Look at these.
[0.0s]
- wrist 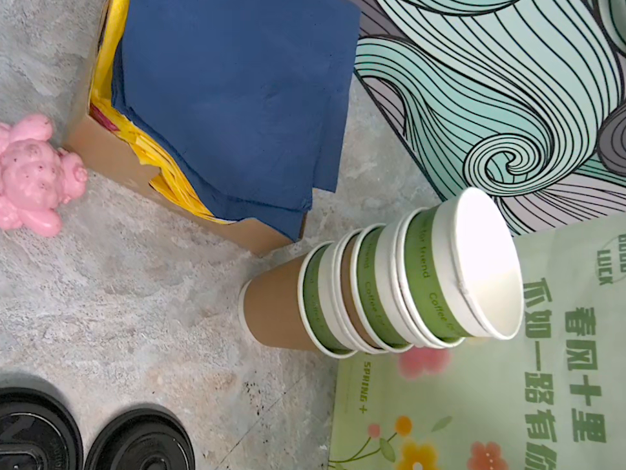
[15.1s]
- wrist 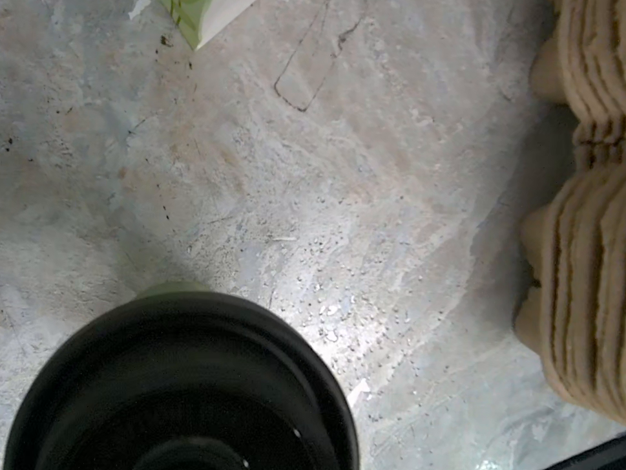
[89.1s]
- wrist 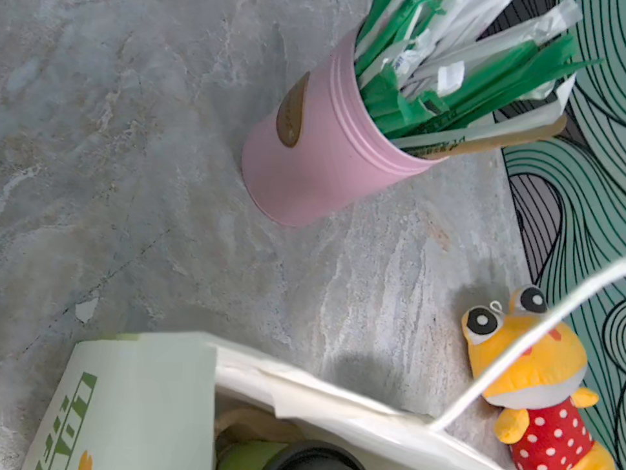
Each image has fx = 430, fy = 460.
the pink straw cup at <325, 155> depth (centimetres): 33.5
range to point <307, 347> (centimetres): 42.0
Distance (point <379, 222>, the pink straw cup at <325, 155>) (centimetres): 18.7
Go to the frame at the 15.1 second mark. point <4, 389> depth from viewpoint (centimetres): 17.4
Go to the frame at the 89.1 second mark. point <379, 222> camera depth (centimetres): 50.7
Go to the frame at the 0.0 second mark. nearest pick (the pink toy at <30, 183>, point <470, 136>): pink toy at <30, 183>
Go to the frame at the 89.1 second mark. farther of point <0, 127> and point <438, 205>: point <438, 205>
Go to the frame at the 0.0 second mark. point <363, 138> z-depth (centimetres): 61.6
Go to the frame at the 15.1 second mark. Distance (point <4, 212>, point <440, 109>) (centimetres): 21.0
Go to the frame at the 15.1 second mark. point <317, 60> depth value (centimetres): 21.6
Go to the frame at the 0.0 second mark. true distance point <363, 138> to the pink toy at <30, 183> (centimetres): 44.7
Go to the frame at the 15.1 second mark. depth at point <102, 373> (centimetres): 8.5
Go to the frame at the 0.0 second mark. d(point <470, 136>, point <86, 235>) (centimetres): 58.1
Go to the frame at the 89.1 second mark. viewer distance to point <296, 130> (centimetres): 34.7
